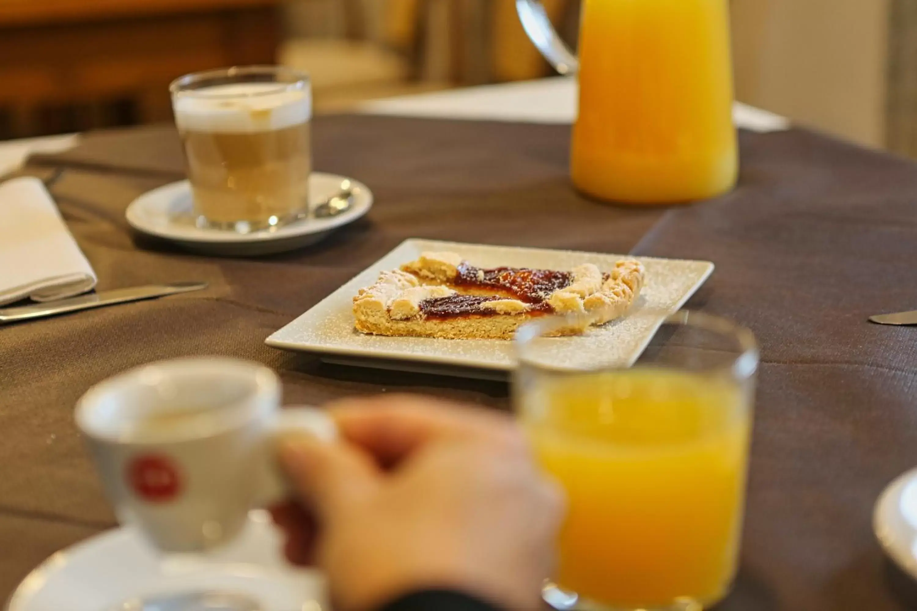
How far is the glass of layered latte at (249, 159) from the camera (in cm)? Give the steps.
Edge pixels: (244, 66), (245, 232)
True span ≈ 8.8 cm
Span in the image = √((245 − 244)² + (232 − 66)²) = 166 px
Focal length ≈ 1840 px
Depth = focal length × true span / span in the image = 1840 × 8.8 / 166 = 97.5 cm
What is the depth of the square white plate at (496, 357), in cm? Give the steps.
Edge pixels: (266, 343), (711, 265)
True span ≈ 19.5 cm
Span in the image = √((711 − 266)² + (343 − 265)²) = 452 px
Depth = focal length × true span / span in the image = 1840 × 19.5 / 452 = 79.4 cm
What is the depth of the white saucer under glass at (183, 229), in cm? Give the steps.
Edge pixels: (124, 217), (373, 203)
True span ≈ 13.2 cm
Span in the image = √((373 − 124)² + (217 − 203)²) = 249 px
Depth = focal length × true span / span in the image = 1840 × 13.2 / 249 = 97.5 cm
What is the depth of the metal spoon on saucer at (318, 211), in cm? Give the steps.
Edge pixels: (263, 230), (352, 182)
True span ≈ 5.5 cm
Span in the image = √((352 − 263)² + (230 − 182)²) = 101 px
Depth = focal length × true span / span in the image = 1840 × 5.5 / 101 = 100.2 cm
